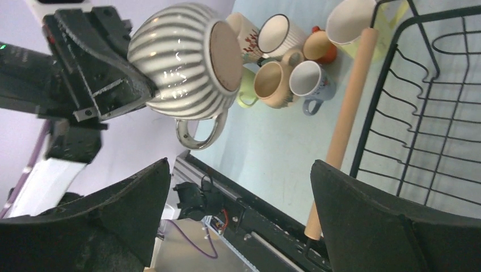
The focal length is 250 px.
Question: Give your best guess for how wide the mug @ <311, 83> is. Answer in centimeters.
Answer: 6.4

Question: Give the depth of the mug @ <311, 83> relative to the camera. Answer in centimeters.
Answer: 47.1

